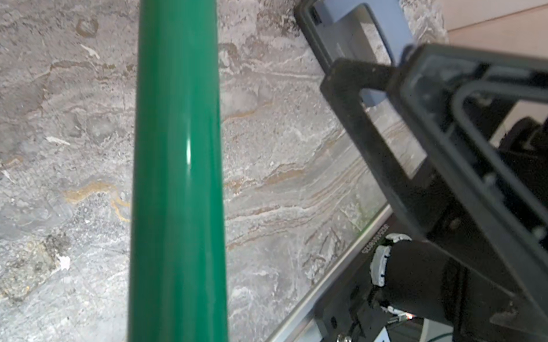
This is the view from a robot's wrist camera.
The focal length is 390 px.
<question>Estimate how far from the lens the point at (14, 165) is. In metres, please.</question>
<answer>Roughly 0.181 m from the viewpoint.</answer>
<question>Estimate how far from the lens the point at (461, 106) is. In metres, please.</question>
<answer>Roughly 0.109 m from the viewpoint.</answer>
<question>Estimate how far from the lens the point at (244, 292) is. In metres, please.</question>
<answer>Roughly 0.300 m from the viewpoint.</answer>
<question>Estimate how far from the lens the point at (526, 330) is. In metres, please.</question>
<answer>Roughly 0.317 m from the viewpoint.</answer>
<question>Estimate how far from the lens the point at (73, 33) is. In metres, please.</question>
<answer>Roughly 0.202 m from the viewpoint.</answer>
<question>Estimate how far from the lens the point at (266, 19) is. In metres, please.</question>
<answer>Roughly 0.312 m from the viewpoint.</answer>
